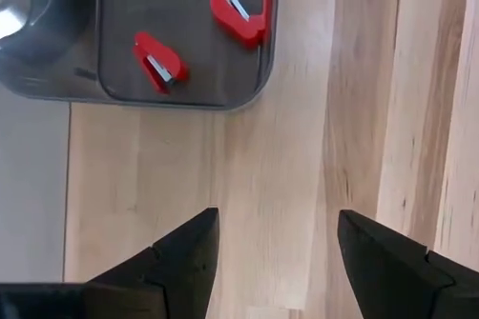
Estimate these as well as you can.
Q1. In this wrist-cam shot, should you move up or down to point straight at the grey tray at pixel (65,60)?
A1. up

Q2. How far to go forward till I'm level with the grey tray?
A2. 13.0 centimeters

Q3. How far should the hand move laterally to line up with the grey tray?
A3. left by 14.4 centimeters

